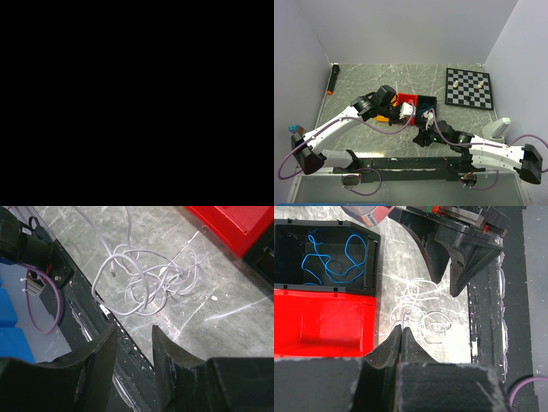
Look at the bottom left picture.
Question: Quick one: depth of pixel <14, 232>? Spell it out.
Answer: Thirty-one centimetres

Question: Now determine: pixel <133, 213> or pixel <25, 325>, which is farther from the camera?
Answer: Pixel <25, 325>

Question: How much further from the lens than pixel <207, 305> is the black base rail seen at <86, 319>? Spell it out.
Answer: Ten centimetres

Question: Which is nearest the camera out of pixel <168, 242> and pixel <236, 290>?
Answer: Pixel <236, 290>

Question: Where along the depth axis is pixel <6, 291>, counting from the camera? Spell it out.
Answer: Forty-eight centimetres

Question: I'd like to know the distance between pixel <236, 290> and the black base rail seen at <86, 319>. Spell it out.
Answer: Twenty-six centimetres

